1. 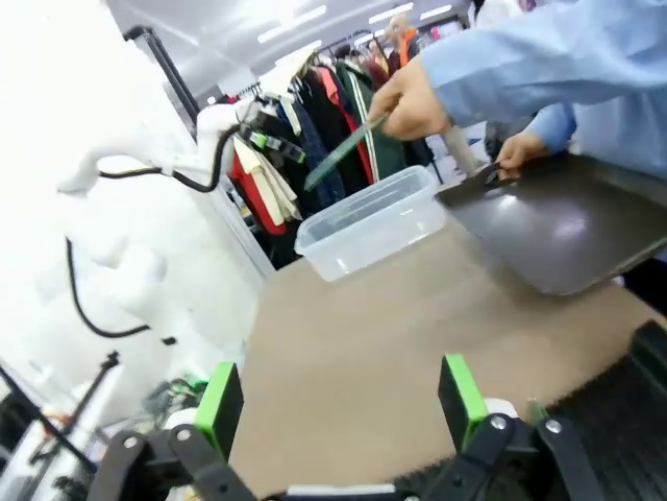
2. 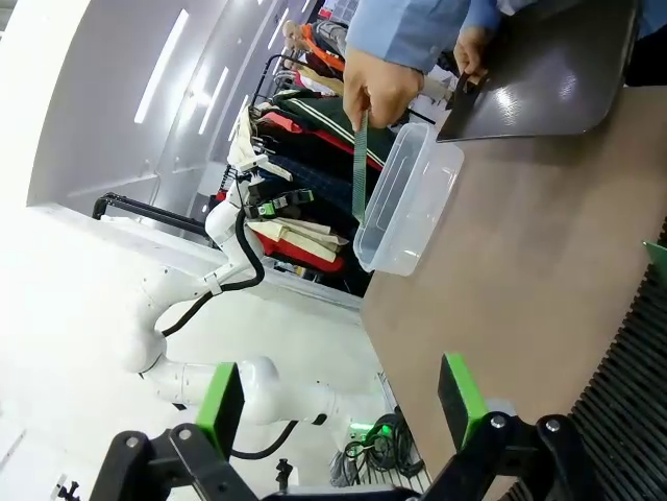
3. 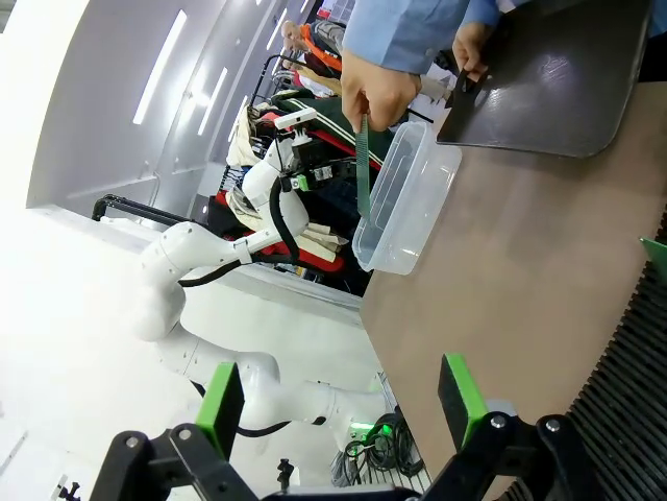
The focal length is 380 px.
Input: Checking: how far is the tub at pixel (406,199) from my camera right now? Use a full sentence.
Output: The camera is separated from the tub at pixel (406,199) by 70.6 cm.
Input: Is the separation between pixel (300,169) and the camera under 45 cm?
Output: no
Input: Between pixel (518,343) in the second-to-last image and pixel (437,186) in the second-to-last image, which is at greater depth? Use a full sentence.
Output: For pixel (518,343) in the second-to-last image versus pixel (437,186) in the second-to-last image, the deeper object is pixel (437,186) in the second-to-last image.
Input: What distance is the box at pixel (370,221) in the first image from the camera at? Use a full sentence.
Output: The depth at the box at pixel (370,221) in the first image is 72.4 cm.
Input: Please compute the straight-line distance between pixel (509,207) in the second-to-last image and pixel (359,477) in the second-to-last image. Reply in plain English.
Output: Straight-line distance, pixel (509,207) in the second-to-last image to pixel (359,477) in the second-to-last image: 76.6 cm.
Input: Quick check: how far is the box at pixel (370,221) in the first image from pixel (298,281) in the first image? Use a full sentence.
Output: The actual distance between the box at pixel (370,221) in the first image and pixel (298,281) in the first image is close to 27.8 cm.
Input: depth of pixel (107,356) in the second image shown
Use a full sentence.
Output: Pixel (107,356) in the second image shown appears at a camera distance of 197.5 cm.
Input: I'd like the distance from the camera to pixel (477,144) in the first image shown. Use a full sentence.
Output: The photo places pixel (477,144) in the first image shown at a depth of 375.2 cm.
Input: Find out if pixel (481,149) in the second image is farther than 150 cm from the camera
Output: no
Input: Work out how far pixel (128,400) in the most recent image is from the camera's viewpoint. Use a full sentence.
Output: Seen from the camera, pixel (128,400) in the most recent image lies at a depth of 207.5 cm.
